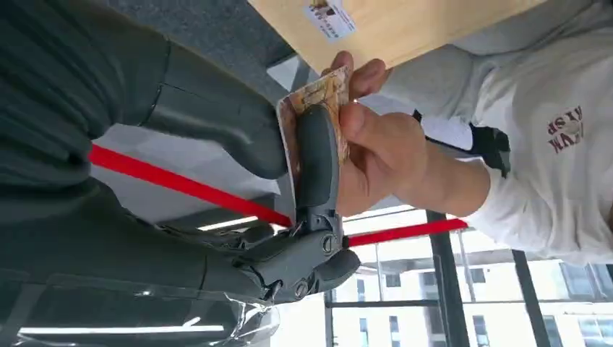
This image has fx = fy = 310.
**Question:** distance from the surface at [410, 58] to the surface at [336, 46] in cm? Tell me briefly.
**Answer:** The surface at [410, 58] and the surface at [336, 46] sit about 14.3 centimeters from each other.

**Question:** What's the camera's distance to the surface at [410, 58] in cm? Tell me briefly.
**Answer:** In this image, the depth of the surface at [410, 58] is roughly 57.2 centimeters.

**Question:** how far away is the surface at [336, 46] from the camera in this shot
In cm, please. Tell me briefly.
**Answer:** Relative to the camera, the surface at [336, 46] sits at a depth of 54.1 centimeters.

